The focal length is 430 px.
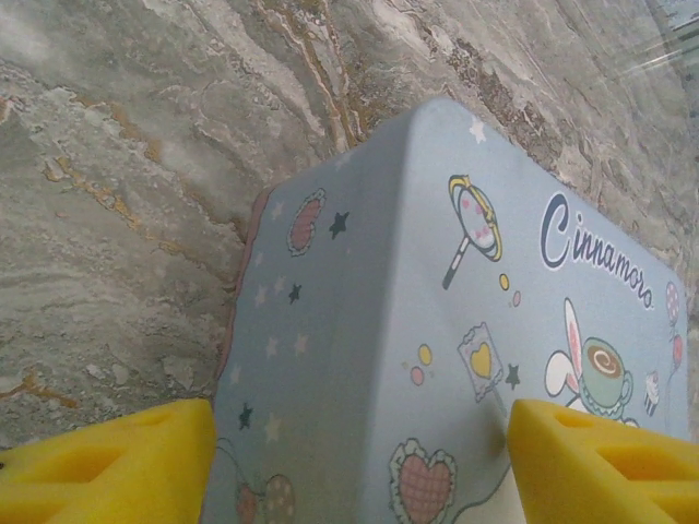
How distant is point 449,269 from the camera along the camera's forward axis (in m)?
0.086

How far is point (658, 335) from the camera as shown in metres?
0.158

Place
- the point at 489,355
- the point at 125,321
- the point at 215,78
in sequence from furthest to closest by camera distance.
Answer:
the point at 215,78 → the point at 125,321 → the point at 489,355

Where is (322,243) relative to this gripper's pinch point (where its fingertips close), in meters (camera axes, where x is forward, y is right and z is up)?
(0.004, -0.009, 0.039)

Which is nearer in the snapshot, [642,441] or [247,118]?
[642,441]

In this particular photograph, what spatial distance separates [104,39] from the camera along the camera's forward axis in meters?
0.119

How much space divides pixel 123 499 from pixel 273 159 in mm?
113

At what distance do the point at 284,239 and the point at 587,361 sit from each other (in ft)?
0.299

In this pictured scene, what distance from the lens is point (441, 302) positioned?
0.274 ft

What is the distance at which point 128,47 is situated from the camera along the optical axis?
123 millimetres

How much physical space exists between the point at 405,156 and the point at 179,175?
0.078 metres

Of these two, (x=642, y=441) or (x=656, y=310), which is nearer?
(x=642, y=441)

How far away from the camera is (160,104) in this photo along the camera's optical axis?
12.7cm

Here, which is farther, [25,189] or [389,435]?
[25,189]

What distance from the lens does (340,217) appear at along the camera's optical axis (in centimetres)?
9.4

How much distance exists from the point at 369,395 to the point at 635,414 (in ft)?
0.380

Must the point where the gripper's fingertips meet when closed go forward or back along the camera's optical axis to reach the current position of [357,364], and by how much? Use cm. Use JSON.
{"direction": "back", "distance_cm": 1.7}

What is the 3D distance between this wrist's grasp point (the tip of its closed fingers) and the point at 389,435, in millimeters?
23

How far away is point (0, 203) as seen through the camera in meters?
0.101

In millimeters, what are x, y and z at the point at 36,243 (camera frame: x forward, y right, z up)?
(105, -79, 5)

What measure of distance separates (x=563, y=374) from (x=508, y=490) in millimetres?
35

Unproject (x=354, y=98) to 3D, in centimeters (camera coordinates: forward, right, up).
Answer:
(17.7, 0.0, 6.8)

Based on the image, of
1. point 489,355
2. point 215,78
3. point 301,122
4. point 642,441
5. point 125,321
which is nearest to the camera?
point 642,441

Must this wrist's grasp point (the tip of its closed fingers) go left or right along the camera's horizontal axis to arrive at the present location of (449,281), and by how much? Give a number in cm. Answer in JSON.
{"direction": "right", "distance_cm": 1.8}

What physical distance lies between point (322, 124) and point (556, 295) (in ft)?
0.341

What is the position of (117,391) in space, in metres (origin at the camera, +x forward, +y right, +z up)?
(0.113, -0.063, -0.034)

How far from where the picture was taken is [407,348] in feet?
0.251
